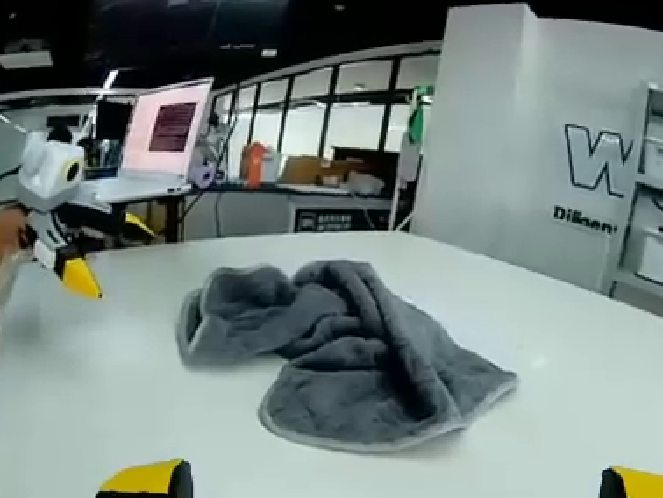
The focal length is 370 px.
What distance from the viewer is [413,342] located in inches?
13.14

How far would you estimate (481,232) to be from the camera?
8.399 feet

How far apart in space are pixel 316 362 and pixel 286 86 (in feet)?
18.63

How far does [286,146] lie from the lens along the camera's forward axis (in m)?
5.28

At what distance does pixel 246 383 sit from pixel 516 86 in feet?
9.23

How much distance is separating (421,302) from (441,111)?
2.62 metres

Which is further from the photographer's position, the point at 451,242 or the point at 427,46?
the point at 427,46

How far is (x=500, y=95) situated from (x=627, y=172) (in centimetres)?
110.3

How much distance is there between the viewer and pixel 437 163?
282.4 centimetres

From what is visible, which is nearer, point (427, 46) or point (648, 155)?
point (648, 155)

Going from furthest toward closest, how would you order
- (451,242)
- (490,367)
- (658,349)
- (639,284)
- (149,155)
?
(451,242)
(639,284)
(149,155)
(658,349)
(490,367)

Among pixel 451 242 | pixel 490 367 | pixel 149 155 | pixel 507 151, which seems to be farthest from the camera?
pixel 451 242

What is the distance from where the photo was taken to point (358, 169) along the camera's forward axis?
10.725 feet

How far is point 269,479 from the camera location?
0.21 meters

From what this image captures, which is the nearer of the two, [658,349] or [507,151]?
[658,349]

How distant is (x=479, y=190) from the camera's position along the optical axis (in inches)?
101.39

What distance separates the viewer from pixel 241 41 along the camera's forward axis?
0.71 metres

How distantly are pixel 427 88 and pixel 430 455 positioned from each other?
3.62 metres

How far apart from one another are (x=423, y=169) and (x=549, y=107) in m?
1.14

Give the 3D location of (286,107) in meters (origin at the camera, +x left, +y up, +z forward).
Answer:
(0.732, 2.139, 5.321)

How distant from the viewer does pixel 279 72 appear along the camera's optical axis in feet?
17.40

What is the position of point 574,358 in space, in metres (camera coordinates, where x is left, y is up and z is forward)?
(-0.337, -0.149, 0.419)

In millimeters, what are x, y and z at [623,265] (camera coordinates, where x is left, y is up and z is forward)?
(-1752, -50, 1736)
